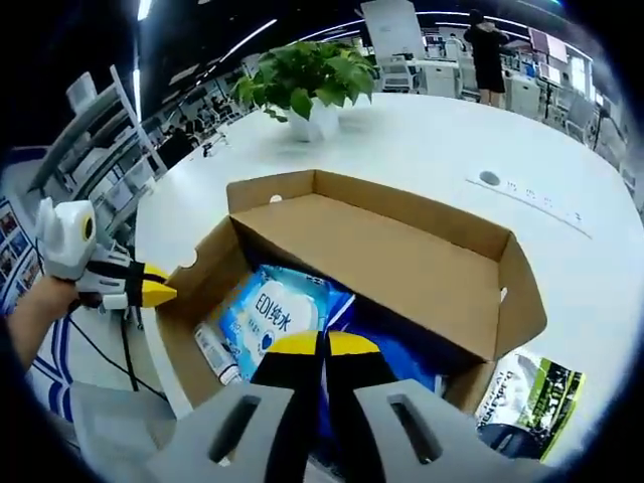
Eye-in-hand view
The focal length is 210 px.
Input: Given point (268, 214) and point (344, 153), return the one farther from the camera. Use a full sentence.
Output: Between point (268, 214) and point (344, 153), the one lying at greater depth is point (344, 153).
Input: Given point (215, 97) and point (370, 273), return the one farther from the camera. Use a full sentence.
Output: Between point (215, 97) and point (370, 273), the one lying at greater depth is point (215, 97).
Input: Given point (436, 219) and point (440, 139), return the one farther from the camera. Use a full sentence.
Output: Between point (436, 219) and point (440, 139), the one lying at greater depth is point (440, 139).
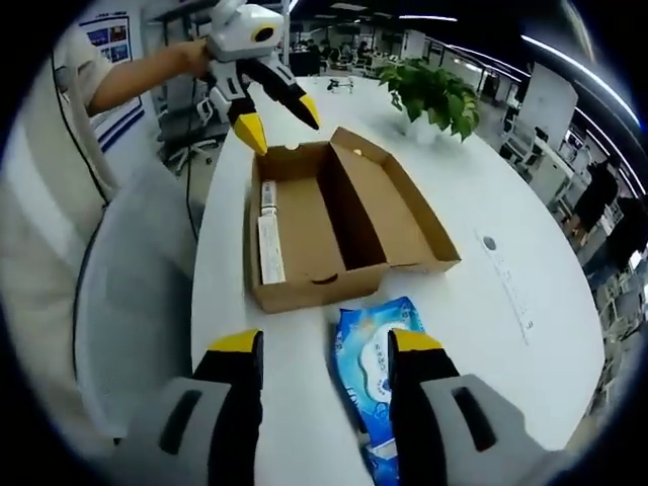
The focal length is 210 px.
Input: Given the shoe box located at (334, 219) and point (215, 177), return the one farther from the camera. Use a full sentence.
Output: Between the shoe box located at (334, 219) and point (215, 177), the one lying at greater depth is point (215, 177).
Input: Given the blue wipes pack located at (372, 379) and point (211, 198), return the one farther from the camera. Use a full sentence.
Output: Between the blue wipes pack located at (372, 379) and point (211, 198), the one lying at greater depth is point (211, 198).
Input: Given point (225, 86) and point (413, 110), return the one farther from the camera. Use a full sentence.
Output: Between point (225, 86) and point (413, 110), the one lying at greater depth is point (413, 110).
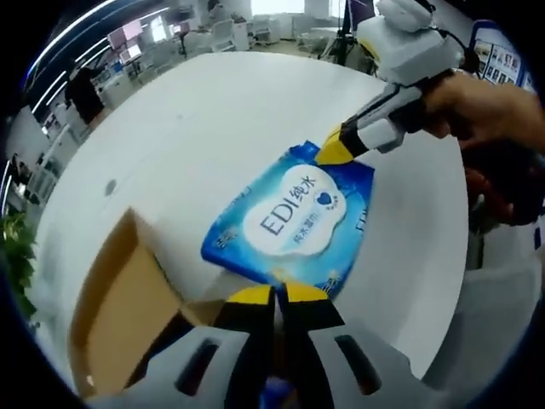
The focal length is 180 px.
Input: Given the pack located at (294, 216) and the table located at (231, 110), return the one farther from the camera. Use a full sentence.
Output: Between the pack located at (294, 216) and the table located at (231, 110), the one lying at greater depth is the table.
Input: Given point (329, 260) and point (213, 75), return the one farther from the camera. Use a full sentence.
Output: Between point (329, 260) and point (213, 75), the one lying at greater depth is point (213, 75).
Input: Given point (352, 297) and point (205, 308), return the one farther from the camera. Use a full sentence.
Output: Between point (352, 297) and point (205, 308), the one lying at greater depth is point (352, 297).
